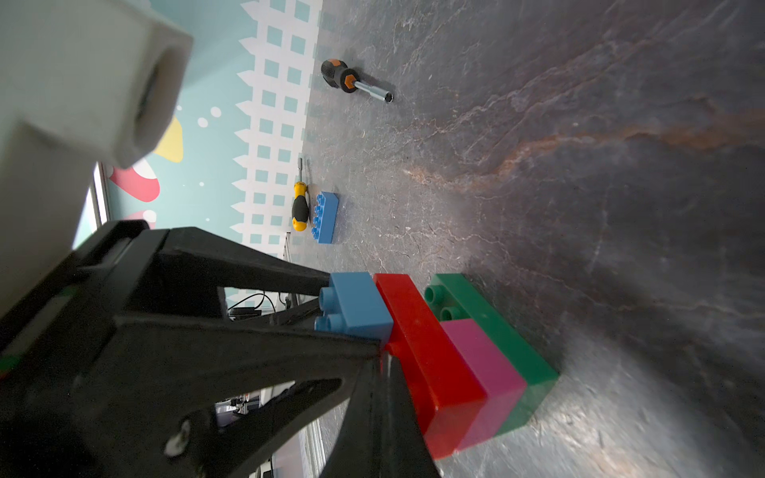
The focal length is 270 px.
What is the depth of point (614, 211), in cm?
9.3
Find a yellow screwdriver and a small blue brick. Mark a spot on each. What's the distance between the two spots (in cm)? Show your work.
Yellow screwdriver: pixel (299, 206), depth ≈ 53.7 cm
Small blue brick: pixel (355, 306), depth ≈ 10.7 cm
Gap across the image ≈ 16.4 cm
Depth gap = 53.7 − 10.7 = 43.0 cm
Distance = √(gap across the image² + depth gap²) = √(16.4² + 43.0²) = 46.0 cm
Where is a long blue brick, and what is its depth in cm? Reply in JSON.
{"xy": [324, 216], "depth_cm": 37.8}
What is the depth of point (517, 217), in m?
0.13
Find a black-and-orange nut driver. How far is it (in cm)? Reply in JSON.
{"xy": [343, 76], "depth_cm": 31.9}
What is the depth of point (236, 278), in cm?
11.6
